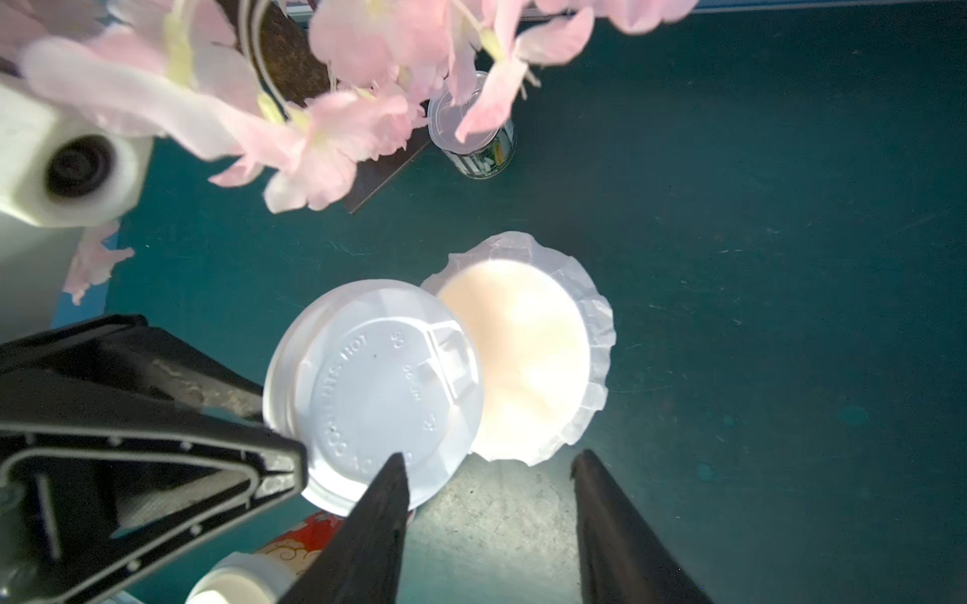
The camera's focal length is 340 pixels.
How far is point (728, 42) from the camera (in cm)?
31.3
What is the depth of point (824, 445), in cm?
27.1
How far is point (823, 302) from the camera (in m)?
0.28
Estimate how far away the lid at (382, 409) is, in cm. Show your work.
Physical size ≈ 8.1 cm
Edge pixels: (323, 295), (428, 498)
Apparent size = √((428 − 323)² + (498 − 295)²) = 229 px
Depth = focal length × physical size ÷ apparent size = 340 × 8.1 ÷ 229 = 12.0 cm
